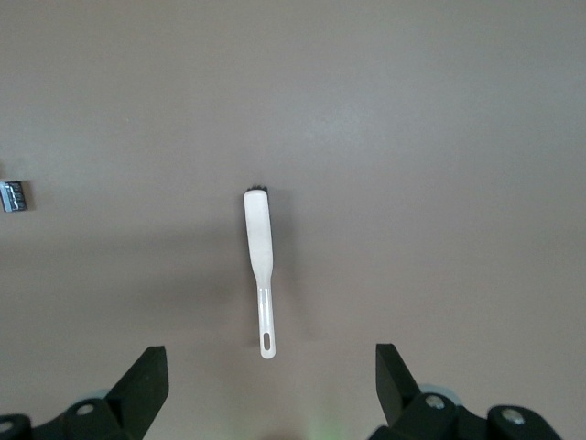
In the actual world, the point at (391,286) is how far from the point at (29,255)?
roughly 65.8 cm
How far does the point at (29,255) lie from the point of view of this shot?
roughly 63.3 cm
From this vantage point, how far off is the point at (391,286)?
roughly 64.9 cm
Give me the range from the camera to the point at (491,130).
roughly 60.2 cm
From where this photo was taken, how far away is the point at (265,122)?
roughly 59.7 cm
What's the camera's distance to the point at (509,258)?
roughly 64.0 cm
